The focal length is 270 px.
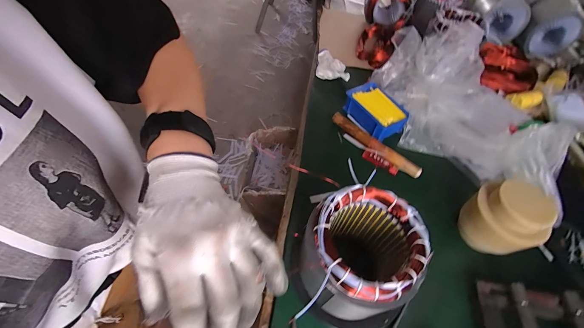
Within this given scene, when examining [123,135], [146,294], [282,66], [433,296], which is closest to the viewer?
[146,294]

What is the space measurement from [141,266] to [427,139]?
0.64 meters

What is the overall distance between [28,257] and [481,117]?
79.9cm

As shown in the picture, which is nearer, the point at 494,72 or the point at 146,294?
the point at 146,294

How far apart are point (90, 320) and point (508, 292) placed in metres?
0.61

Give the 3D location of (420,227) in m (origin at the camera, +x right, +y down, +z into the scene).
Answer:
(0.163, 0.080, 0.337)

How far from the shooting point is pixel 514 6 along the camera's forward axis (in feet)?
3.22

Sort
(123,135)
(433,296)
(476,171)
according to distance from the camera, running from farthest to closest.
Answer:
(476,171) → (433,296) → (123,135)

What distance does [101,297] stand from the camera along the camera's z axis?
32.4cm

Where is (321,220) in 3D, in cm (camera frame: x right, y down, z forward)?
(3.6, 6.9, 32.3)

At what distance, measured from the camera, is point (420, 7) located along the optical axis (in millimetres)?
929

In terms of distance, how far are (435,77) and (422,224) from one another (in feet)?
1.42

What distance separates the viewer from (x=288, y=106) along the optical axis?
1.83 m

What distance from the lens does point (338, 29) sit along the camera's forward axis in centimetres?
104.5

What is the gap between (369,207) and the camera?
0.39 metres

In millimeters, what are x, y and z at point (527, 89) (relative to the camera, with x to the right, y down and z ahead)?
(712, -224, 805)

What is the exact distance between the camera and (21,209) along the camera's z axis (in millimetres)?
152

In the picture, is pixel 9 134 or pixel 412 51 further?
pixel 412 51

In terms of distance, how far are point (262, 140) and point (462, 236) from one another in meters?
1.05

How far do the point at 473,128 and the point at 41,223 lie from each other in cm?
77.1

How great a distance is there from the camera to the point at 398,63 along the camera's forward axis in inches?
26.26

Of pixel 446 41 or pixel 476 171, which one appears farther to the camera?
pixel 446 41

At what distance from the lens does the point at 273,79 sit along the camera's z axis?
2.07m
